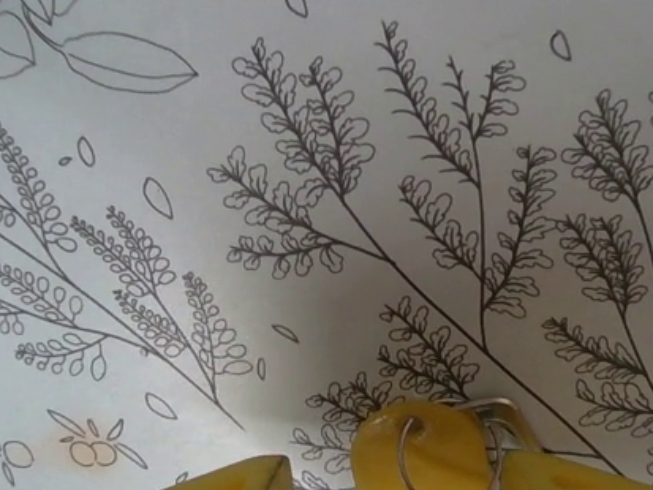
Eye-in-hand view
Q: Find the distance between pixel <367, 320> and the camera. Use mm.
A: Maybe 99 millimeters.
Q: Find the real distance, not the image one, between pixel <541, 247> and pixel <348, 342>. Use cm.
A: It's about 3.4 centimeters.
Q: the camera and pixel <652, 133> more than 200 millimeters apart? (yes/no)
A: No
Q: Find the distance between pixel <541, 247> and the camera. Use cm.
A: Its depth is about 9.1 centimeters.
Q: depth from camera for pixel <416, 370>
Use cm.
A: 10.0 centimeters, roughly.
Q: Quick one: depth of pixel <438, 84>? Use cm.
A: 8.8 centimeters from the camera.
